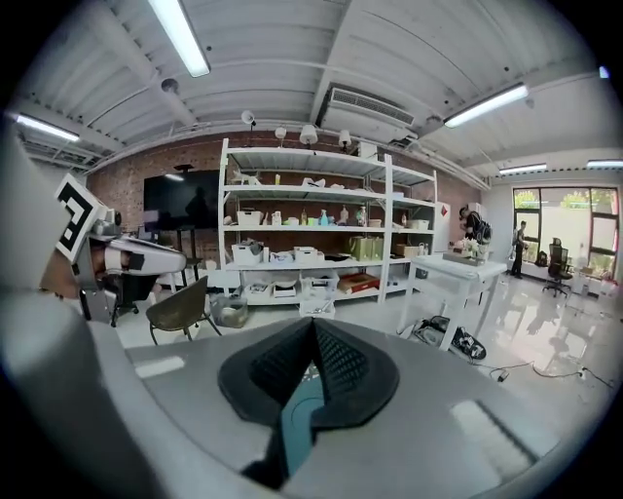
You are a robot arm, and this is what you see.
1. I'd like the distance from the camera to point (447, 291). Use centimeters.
85.2 cm.
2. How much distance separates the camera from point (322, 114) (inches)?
66.4 in.
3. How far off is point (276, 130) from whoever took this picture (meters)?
1.406 m.
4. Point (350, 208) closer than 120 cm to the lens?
No.
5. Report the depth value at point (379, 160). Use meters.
2.187 m.
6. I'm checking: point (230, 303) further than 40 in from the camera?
Yes.
